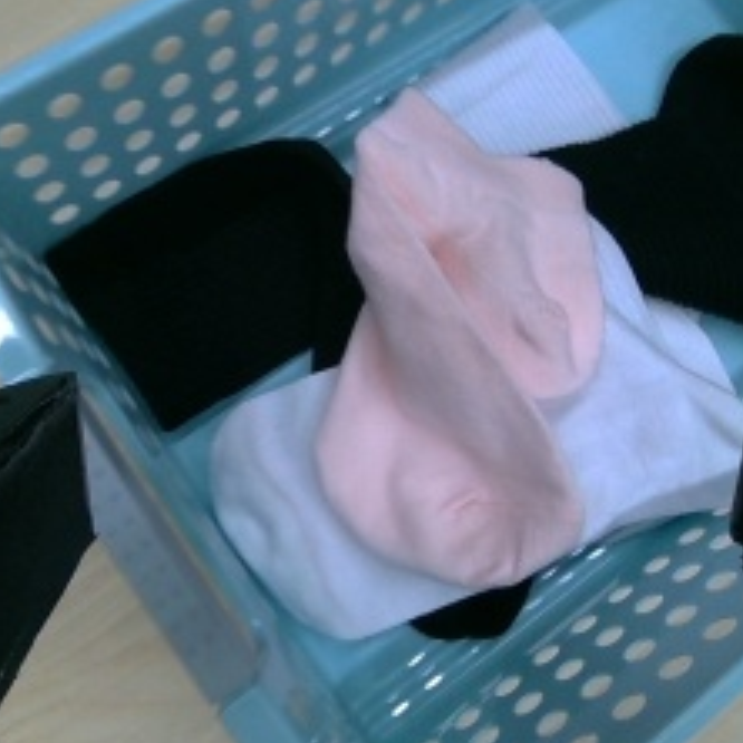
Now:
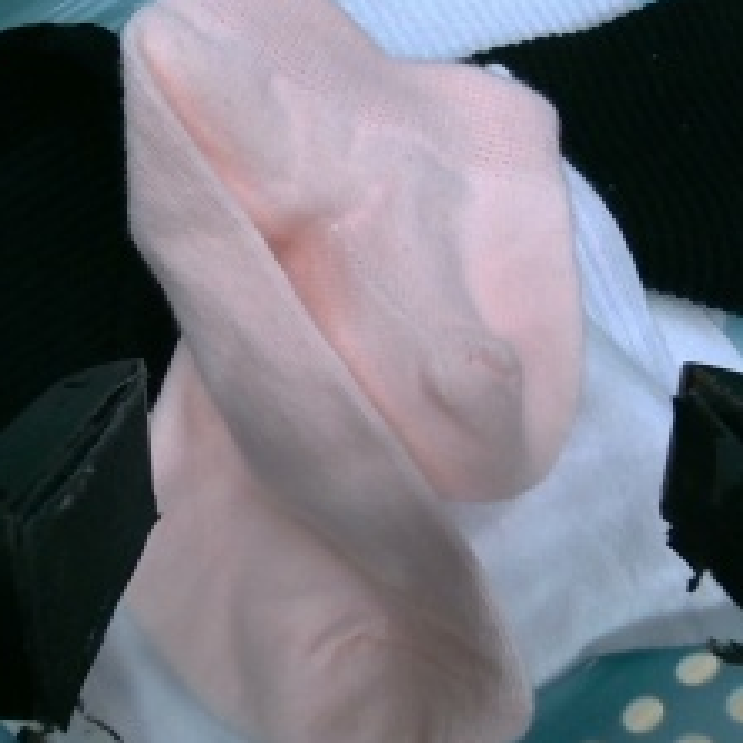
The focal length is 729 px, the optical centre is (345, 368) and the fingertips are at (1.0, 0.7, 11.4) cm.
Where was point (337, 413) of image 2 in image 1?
[466, 341]
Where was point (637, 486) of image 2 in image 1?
[643, 405]
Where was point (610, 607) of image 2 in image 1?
[631, 488]
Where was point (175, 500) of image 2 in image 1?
[355, 416]
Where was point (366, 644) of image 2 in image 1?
[476, 505]
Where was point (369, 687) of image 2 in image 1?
[480, 529]
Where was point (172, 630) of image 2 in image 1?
[350, 500]
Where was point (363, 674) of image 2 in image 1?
[476, 522]
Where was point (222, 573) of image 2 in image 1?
[382, 465]
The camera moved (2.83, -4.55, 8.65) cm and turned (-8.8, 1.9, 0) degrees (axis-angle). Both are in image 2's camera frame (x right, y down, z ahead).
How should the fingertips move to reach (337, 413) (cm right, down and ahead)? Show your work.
Same point in image 1: (466, 341)
Lens distortion: small
With the camera's turn undone = (466, 341) rotated by (8.8, -1.9, 0) degrees = (443, 228)
Parallax in y = 228 - 413 = -185 px
Pixels from centre = 228 - 368 = -140 px
Depth = (focal length * move down - pixels from centre * move ahead) / parallax = (729 * (-4.55) - (-140) * 8.65) / (-185) = (-3316.95 - (-1211)) / (-185) = -2105.95 / (-185) = 11.4 cm
Right of the camera = (x - centre x) * depth / focal length = (337 - 345) * 11.4 / 729 = -0.1 cm
Down from the camera = (y - centre y) * depth / focal length = (413 - 368) * 11.4 / 729 = 0.7 cm
From the fingertips = (right, down, depth) - fingertips = (-0.1, 0.7, 11.4) - (1.0, 0.7, 11.4) = (-1.1, 0.0, 0.0) cm
Between the fingers? yes
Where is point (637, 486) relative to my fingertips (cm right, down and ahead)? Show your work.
Same point in image 1: (643, 405)
Lens distortion: small
With the camera's turn undone = (643, 405) rotated by (8.8, -1.9, 0) degrees = (616, 293)
Parallax in y = 293 - 486 = -193 px
Pixels from centre = 293 - 368 = -75 px
Depth = (focal length * move down - pixels from centre * move ahead) / parallax = (729 * (-4.55) - (-75) * 8.65) / (-193) = (-3316.95 - (-648.75)) / (-193) = -2668.2 / (-193) = 13.8 cm
Right of the camera = (x - centre x) * depth / focal length = (637 - 345) * 13.8 / 729 = 5.5 cm
Down from the camera = (y - centre y) * depth / focal length = (486 - 368) * 13.8 / 729 = 2.2 cm
From the fingertips = (right, down, depth) - fingertips = (5.5, 2.2, 13.8) - (1.0, 0.7, 11.4) = (4.5, 1.5, 2.4) cm
Between the fingers? no
